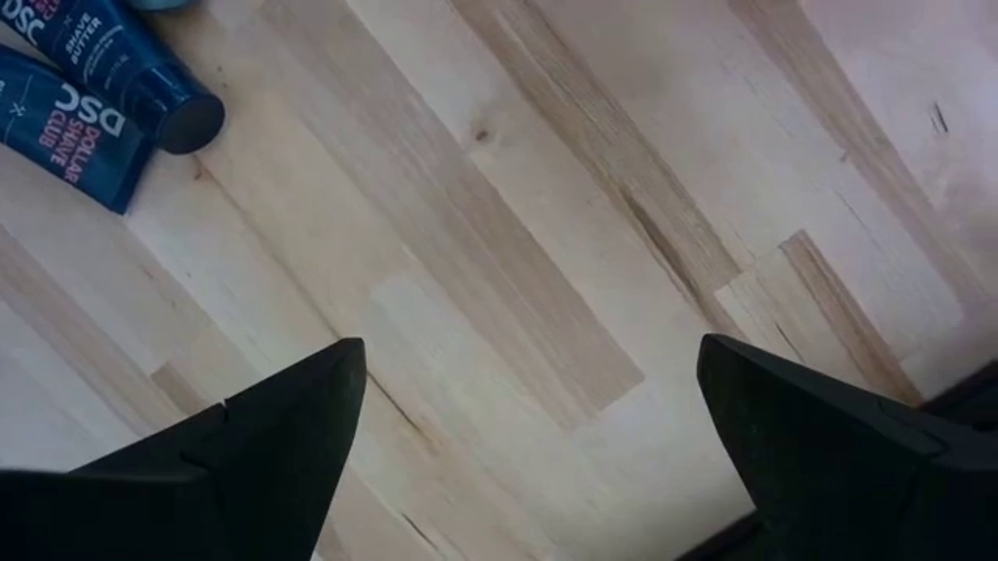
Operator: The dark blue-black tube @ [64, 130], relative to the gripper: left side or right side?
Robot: left
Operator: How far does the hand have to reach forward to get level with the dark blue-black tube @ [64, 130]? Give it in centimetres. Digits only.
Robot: 11.0
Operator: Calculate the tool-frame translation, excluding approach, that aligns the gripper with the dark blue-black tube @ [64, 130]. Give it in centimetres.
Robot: left: 18.0 and up: 4.2
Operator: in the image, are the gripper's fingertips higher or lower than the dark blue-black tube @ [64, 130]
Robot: lower
